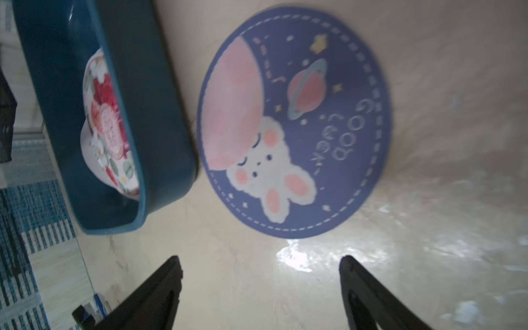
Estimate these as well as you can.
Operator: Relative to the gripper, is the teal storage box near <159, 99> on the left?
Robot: Yes.
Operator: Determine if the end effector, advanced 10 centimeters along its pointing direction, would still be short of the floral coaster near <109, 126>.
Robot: Yes.
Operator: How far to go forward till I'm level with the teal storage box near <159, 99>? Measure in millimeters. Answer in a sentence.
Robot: Counting only the direction the gripper points, the teal storage box near <159, 99> is ahead of the jaw tips by 125 millimeters.
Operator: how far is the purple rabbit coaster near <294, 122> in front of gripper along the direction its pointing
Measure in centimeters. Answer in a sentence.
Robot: The gripper's remaining advance to be level with the purple rabbit coaster near <294, 122> is 8.6 centimeters.
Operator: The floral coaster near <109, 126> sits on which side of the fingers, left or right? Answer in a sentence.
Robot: Relative to the gripper, the floral coaster near <109, 126> is on the left.
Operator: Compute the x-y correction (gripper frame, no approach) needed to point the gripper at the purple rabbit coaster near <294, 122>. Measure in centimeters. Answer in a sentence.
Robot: The sideways and vertical offset from the gripper's axis to the purple rabbit coaster near <294, 122> is 2.6 centimeters right and 4.8 centimeters up.
